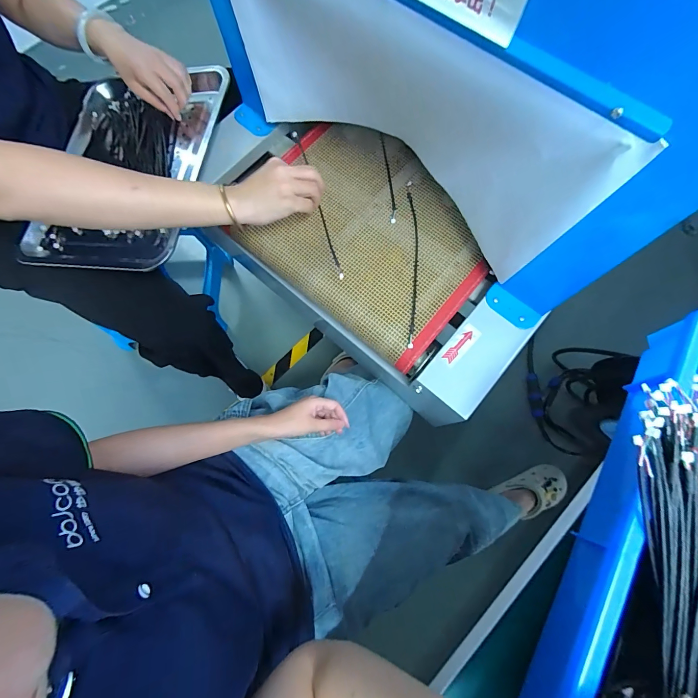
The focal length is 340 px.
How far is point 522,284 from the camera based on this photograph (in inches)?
18.62

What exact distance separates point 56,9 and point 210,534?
2.981ft

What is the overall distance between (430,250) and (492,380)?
0.724 ft

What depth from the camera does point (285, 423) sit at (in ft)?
1.64

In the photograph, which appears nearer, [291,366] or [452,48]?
[452,48]

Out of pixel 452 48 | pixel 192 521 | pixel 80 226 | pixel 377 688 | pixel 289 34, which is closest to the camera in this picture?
pixel 377 688

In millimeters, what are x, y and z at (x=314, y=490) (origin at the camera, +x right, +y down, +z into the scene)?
(-58, 237, 579)

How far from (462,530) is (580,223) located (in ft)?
1.67

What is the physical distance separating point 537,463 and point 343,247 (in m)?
0.83

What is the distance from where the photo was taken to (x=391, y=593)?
0.51m

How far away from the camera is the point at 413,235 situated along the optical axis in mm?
551

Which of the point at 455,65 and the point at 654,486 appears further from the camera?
the point at 455,65

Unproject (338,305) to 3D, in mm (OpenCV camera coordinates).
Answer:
(-17, -69, 542)

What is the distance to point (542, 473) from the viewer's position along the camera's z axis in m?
0.93

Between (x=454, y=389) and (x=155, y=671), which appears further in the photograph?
(x=454, y=389)

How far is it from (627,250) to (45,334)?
1428mm

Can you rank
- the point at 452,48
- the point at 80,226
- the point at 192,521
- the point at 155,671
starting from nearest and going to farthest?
the point at 155,671
the point at 452,48
the point at 192,521
the point at 80,226

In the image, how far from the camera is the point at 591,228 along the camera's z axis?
0.34 metres

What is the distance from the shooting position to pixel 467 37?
29.1 cm

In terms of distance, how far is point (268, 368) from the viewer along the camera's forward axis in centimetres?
110.8

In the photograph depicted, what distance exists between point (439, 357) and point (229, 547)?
1.136ft

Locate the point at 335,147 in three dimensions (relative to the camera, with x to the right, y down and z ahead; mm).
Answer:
(-23, -343, 587)

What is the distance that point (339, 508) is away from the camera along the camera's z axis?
554mm
